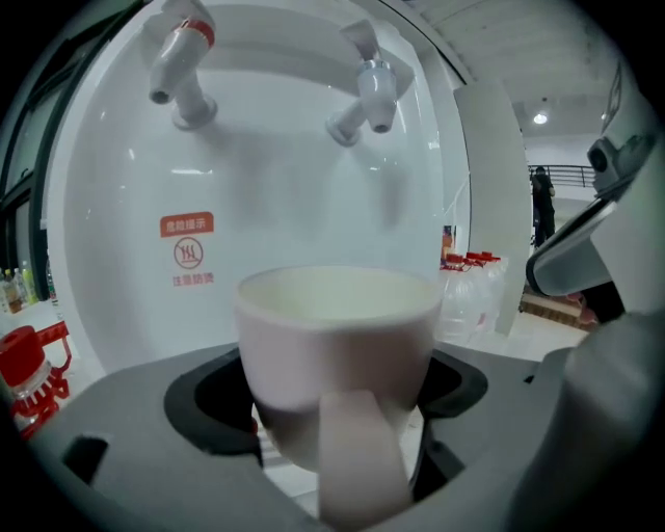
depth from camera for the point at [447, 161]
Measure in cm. 91.5 centimetres
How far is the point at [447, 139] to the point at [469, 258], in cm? 100.5 centimetres
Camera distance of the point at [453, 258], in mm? 503 millimetres
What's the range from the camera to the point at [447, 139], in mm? 861 millimetres
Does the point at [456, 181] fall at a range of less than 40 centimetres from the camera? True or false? false
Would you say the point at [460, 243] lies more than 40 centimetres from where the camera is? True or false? true
